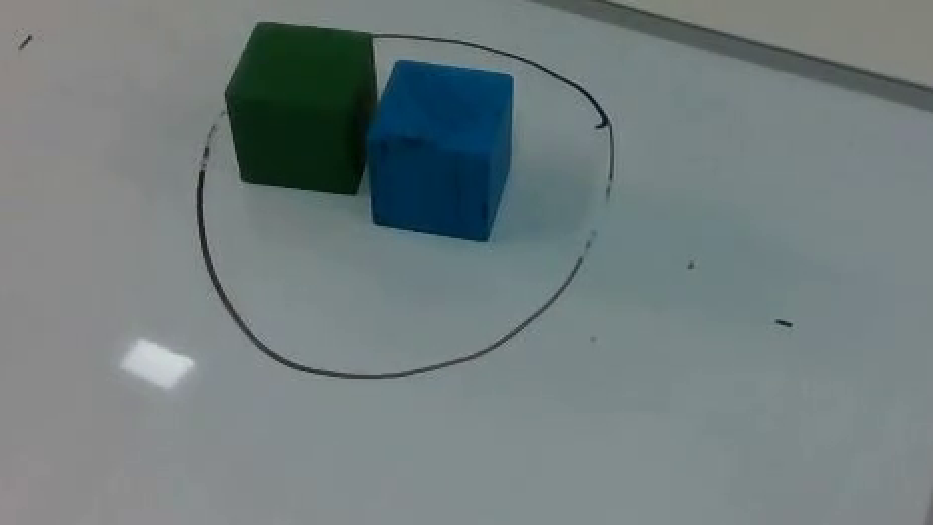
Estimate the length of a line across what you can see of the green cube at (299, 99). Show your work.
Physical size ≈ 6.6 cm
Edges: (290, 187), (308, 28)
Apparent size = √((308 − 290)² + (187 − 28)²) = 160 px
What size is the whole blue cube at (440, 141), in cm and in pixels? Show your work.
Physical size ≈ 6.7 cm
Edges: (427, 231), (451, 66)
Apparent size = √((451 − 427)² + (231 − 66)²) = 167 px
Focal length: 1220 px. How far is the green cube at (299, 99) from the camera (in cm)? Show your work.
Depth = focal length × physical size / apparent size = 1220 × 6.6 / 160 = 50.3 cm
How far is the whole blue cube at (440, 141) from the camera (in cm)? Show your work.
Depth = focal length × physical size / apparent size = 1220 × 6.7 / 167 = 48.9 cm
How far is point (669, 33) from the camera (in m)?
0.60
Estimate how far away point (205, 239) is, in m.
0.50
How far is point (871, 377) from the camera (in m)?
0.46
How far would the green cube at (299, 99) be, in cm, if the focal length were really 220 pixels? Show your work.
Depth = focal length × physical size / apparent size = 220 × 6.6 / 160 = 9.1 cm
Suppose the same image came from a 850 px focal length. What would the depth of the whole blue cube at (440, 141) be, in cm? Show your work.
Depth = focal length × physical size / apparent size = 850 × 6.7 / 167 = 34.1 cm
